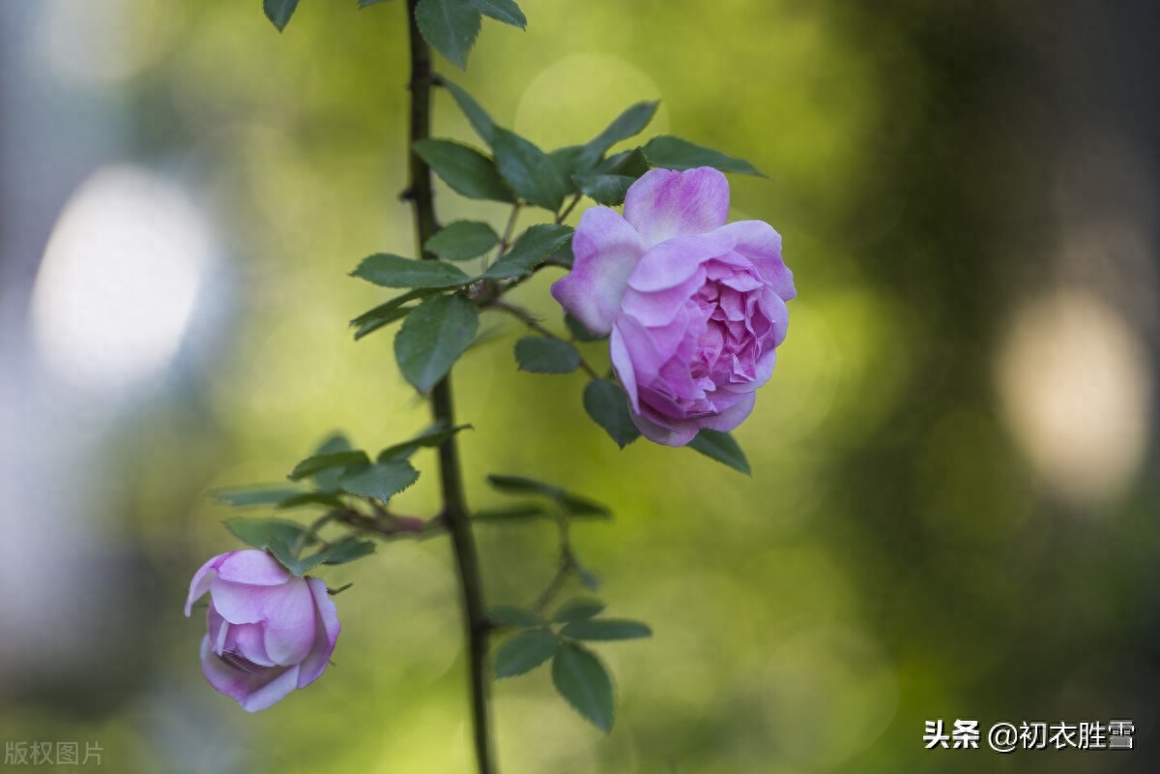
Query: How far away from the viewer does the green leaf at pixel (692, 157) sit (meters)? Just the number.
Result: 0.321
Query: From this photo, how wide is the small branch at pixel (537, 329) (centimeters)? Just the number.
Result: 0.2
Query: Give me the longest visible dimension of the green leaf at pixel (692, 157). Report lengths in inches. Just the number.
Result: 1.2
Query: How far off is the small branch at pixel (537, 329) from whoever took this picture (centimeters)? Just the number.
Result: 34.2
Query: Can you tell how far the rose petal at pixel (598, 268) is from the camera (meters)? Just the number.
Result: 0.288
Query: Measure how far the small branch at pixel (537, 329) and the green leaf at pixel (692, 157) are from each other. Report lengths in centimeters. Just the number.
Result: 6.0
